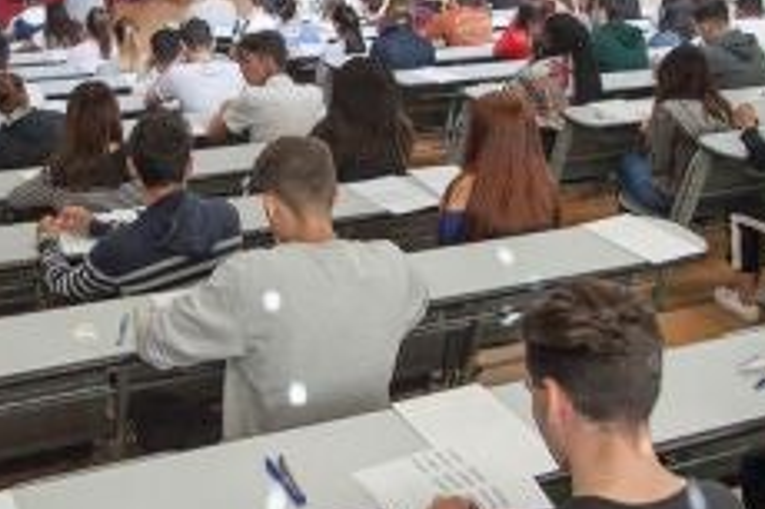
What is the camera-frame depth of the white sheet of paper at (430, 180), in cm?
428.1
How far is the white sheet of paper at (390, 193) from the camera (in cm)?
413.3
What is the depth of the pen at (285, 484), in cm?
229.1
